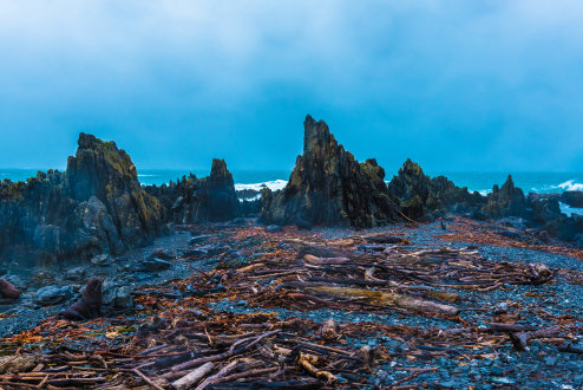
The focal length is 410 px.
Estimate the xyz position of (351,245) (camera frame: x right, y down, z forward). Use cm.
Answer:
(254, 214, 1746)

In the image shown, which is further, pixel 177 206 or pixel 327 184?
pixel 177 206

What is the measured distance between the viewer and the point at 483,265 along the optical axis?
13421 mm

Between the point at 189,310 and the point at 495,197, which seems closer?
the point at 189,310

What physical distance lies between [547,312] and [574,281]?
4428 millimetres

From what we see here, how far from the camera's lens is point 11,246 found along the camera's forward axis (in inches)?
848

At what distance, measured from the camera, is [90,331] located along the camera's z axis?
8.58m

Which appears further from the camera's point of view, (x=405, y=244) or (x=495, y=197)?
(x=495, y=197)

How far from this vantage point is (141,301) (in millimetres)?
11050

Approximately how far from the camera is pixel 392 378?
18.5ft

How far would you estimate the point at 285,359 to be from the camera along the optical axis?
238 inches

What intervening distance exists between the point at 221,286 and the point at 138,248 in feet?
45.5

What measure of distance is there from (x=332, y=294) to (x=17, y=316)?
9677mm

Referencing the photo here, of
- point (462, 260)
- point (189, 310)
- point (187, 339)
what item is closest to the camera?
point (187, 339)

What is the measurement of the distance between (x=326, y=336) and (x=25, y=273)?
59.4 feet

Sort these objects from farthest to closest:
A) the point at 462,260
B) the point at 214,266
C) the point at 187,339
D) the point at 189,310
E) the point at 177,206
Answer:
the point at 177,206 → the point at 214,266 → the point at 462,260 → the point at 189,310 → the point at 187,339

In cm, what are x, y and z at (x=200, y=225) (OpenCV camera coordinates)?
(-744, 245, 3311)

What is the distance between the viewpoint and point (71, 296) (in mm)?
14134

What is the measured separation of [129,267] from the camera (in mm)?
18528

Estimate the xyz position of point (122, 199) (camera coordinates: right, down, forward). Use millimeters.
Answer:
(-10315, 257, 24756)

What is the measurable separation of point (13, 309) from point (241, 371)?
11348 mm

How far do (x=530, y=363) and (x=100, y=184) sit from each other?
24.3 metres

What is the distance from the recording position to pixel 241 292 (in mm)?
11183
